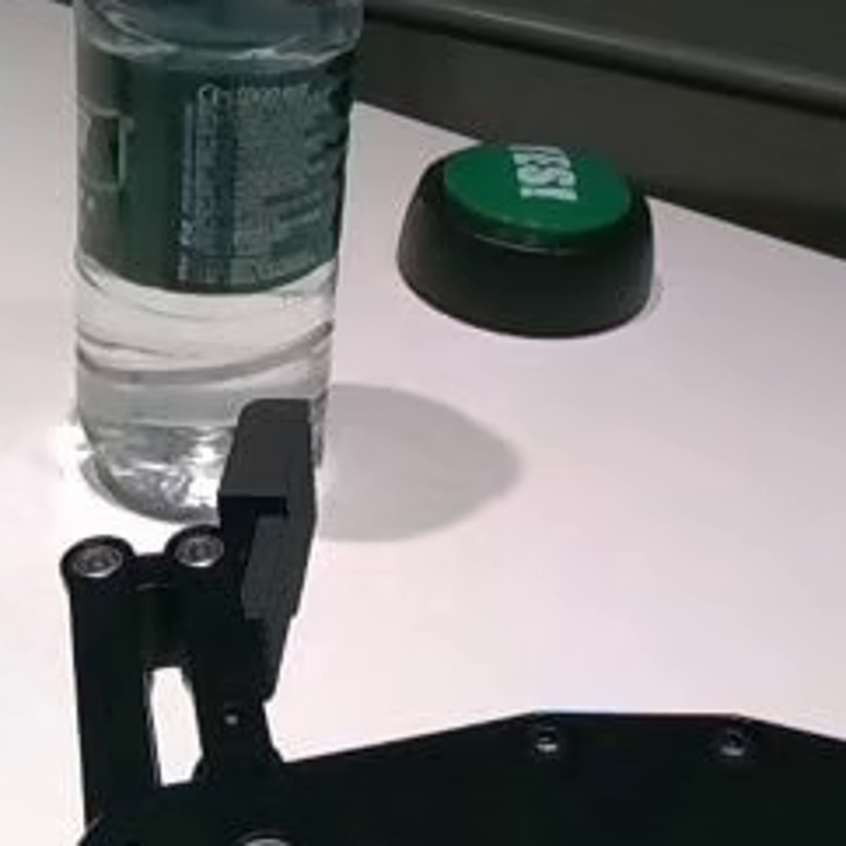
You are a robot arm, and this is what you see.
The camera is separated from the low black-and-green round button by 0.425 m.
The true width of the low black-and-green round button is 0.080 m.
